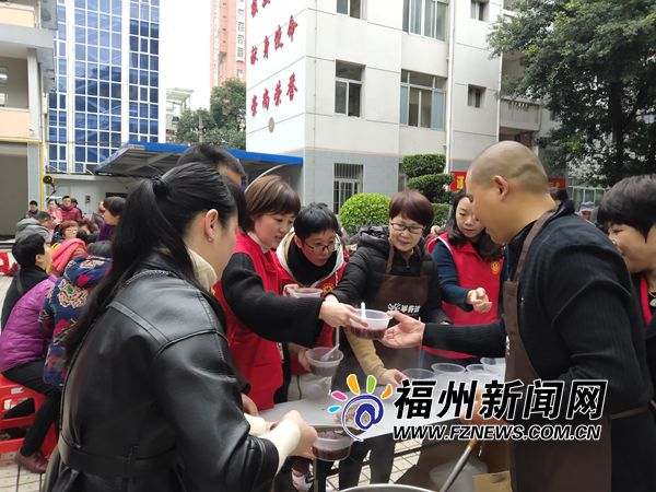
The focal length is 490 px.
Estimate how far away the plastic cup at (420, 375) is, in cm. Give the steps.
Opposite edges: (405, 374), (434, 373)
True span ≈ 12.0 cm
Span in the image = √((434 − 405)² + (374 − 373)²) = 29 px
Depth = focal length × true span ÷ span in the image = 490 × 12.0 ÷ 29 = 202.8 cm
